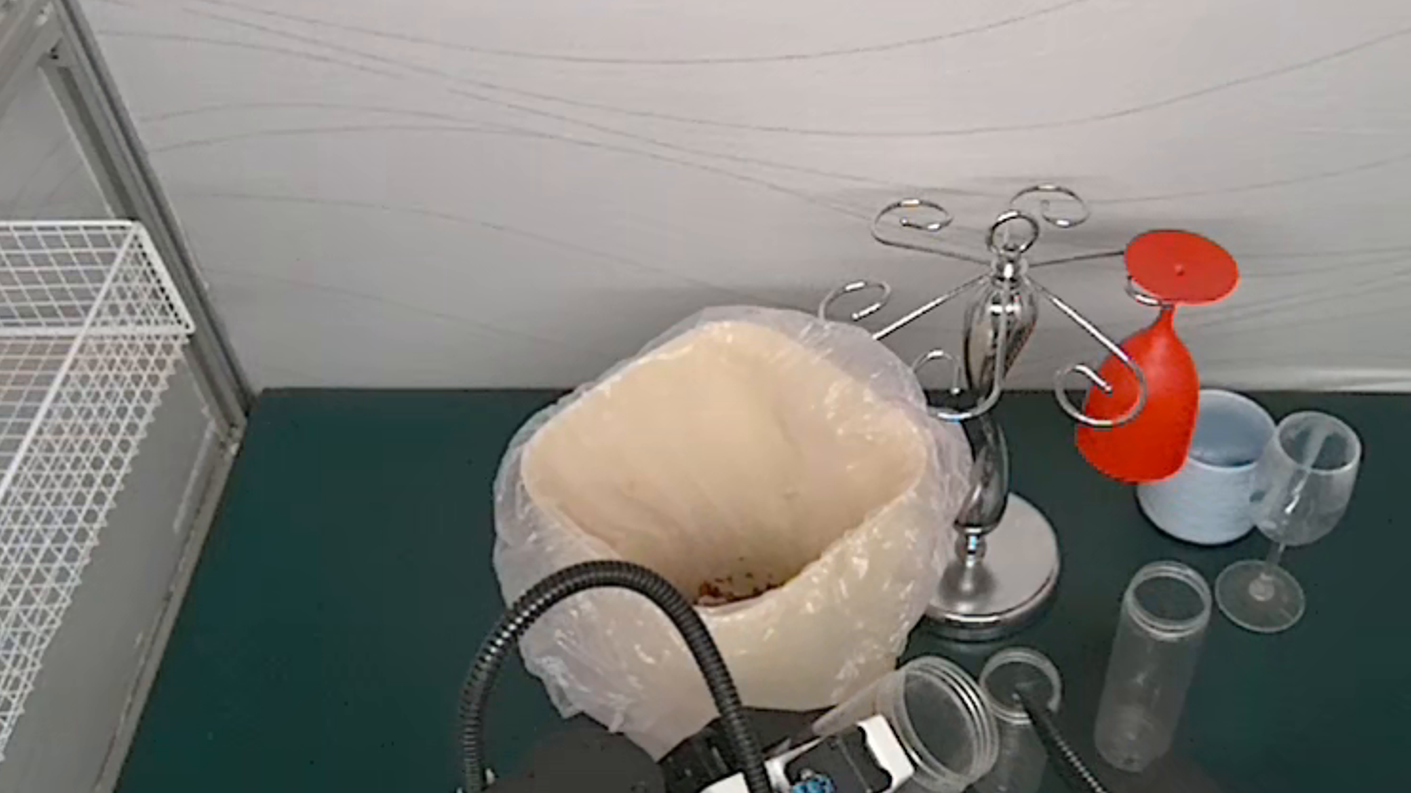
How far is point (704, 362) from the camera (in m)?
0.915
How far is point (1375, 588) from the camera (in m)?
1.102
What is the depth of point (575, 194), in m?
1.095
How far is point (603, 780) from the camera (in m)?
0.534
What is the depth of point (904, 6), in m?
0.989
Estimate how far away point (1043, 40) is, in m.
1.001
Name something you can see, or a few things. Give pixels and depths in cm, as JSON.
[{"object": "red plastic wine glass", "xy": [1122, 434], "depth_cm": 102.8}, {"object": "clear wine glass", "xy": [1307, 485], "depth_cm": 99.6}, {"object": "chrome glass holder stand", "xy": [1001, 569], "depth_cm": 112.5}]
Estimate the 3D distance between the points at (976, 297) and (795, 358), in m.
0.129
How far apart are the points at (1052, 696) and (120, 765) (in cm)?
68.3
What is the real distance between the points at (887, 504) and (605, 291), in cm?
44.8
